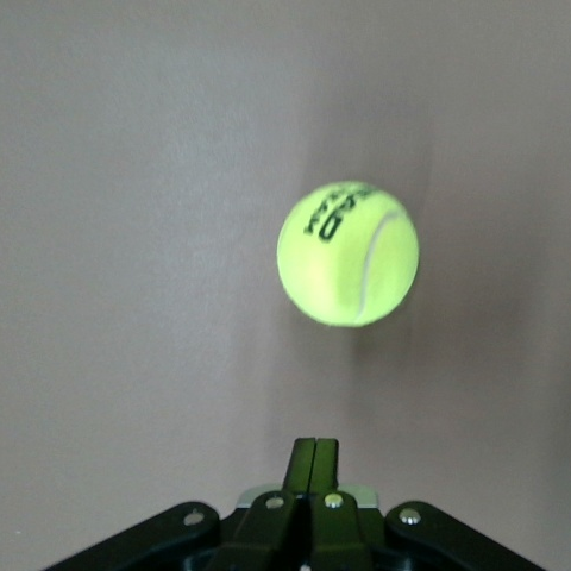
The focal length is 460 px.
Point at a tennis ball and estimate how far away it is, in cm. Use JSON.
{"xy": [346, 246], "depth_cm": 18.6}
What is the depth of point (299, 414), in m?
0.25
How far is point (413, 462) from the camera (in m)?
0.26
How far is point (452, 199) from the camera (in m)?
0.24
